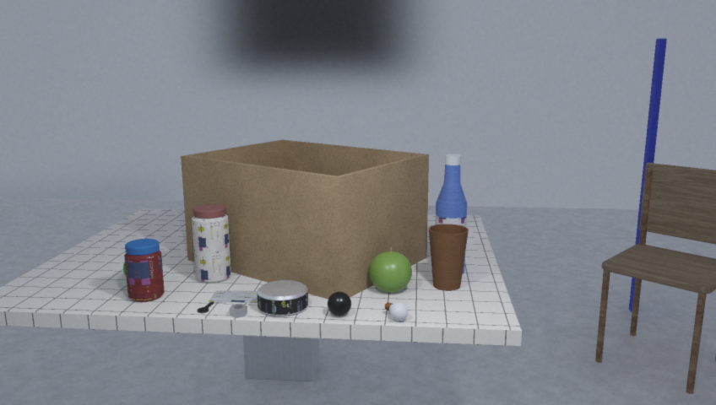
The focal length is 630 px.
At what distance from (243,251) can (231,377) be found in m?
1.648

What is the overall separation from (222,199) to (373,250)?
0.311m

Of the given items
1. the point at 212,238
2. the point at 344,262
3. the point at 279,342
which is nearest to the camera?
the point at 344,262

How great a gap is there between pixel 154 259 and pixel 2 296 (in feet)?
0.962

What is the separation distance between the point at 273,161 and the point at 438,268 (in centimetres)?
53.0

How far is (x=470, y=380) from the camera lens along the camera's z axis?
8.718 feet

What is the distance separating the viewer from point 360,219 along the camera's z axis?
3.624 feet

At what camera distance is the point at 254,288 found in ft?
3.791

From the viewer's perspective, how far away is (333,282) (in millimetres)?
1085

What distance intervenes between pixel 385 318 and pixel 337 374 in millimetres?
1784

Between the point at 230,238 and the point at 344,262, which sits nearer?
the point at 344,262

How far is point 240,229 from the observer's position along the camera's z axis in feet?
3.940

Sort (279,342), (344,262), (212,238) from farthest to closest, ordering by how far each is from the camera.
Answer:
1. (279,342)
2. (212,238)
3. (344,262)

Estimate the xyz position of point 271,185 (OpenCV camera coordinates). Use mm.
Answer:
(-155, -31, 1130)

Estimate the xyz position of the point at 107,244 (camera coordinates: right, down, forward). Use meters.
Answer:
(-0.568, 0.095, 1.428)

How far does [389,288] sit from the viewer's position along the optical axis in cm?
110.7

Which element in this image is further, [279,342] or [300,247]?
[279,342]

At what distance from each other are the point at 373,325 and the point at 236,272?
353 millimetres

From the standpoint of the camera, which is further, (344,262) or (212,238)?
(212,238)

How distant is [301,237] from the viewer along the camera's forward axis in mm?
1111

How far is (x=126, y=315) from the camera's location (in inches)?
40.96

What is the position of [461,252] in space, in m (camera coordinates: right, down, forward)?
(0.184, 0.090, 1.121)

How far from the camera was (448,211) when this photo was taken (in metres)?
1.186
